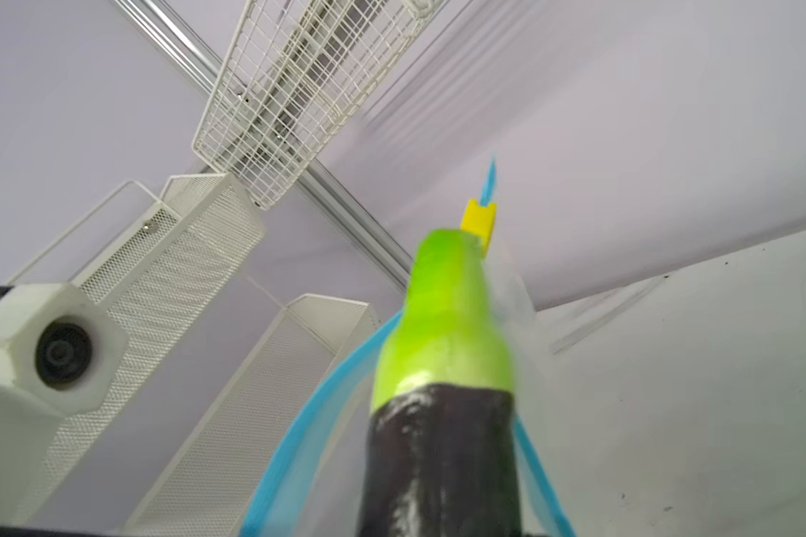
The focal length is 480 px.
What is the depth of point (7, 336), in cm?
13.2
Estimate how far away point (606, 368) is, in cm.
45.4
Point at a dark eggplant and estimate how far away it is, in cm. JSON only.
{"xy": [438, 506], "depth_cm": 7.7}
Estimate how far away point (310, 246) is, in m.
0.639
